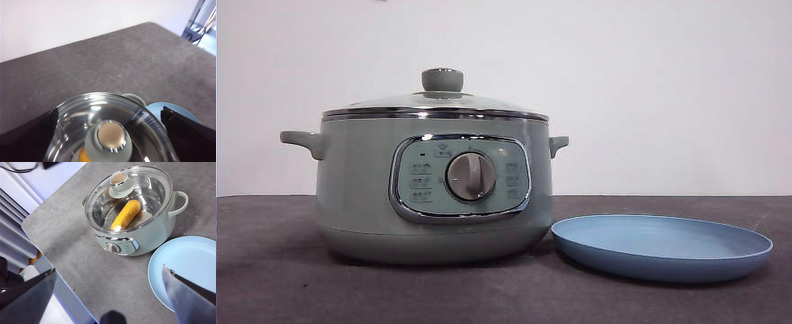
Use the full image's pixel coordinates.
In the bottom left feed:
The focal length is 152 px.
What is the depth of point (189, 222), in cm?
45.3
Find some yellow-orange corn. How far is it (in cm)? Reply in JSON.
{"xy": [125, 214], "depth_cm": 44.1}
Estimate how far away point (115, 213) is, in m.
0.513
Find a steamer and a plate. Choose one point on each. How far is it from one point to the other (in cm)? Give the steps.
Steamer: pixel (158, 234), depth ≈ 38.0 cm
Plate: pixel (189, 267), depth ≈ 38.2 cm
Difference across the image ≈ 11.2 cm
Depth difference = 38.2 − 38.0 = 0.2 cm
Straight-line distance = √(difference across the image² + depth difference²) = √(11.2² + 0.2²) = 11.2 cm
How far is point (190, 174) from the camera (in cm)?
55.1
